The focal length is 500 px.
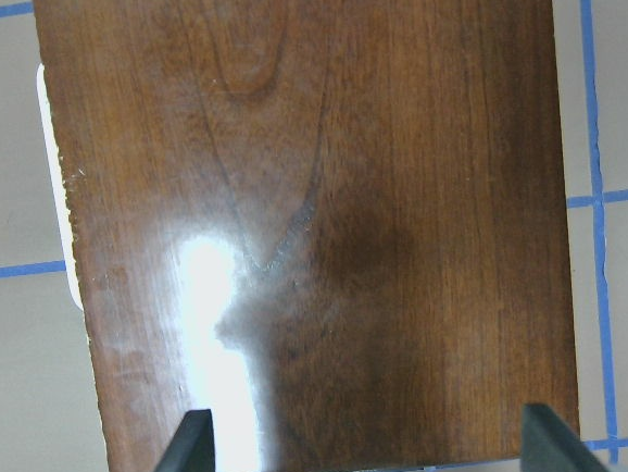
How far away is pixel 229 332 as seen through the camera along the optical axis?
26.9 centimetres

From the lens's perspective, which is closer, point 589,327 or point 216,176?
point 216,176

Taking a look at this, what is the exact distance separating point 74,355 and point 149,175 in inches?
12.50

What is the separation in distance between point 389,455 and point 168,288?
0.149 metres

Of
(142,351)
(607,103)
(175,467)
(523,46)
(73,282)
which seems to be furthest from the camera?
(73,282)

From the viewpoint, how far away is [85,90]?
260 millimetres

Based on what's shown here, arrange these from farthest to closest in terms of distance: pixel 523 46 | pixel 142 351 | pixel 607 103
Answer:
pixel 607 103
pixel 142 351
pixel 523 46

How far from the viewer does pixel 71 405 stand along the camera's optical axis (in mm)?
505

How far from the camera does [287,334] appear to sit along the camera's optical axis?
0.880 ft

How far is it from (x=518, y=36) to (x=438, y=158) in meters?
0.071

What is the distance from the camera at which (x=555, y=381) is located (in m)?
0.264

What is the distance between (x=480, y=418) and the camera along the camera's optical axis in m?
0.268

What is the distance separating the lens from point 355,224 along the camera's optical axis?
0.856ft

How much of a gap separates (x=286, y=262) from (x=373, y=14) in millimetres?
132

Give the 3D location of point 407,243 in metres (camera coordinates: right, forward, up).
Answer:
(0.049, 0.260, -0.004)

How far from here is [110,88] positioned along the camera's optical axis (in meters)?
0.259

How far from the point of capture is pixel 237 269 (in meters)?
0.266

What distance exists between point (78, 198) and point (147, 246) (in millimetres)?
43

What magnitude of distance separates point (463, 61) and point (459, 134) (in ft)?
0.118

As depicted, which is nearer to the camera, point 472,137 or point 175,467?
point 175,467

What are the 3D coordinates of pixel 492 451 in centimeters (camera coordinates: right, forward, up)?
(9.6, 26.9, -11.6)

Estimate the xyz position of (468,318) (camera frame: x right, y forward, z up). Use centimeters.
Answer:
(8.1, 26.3, -4.3)
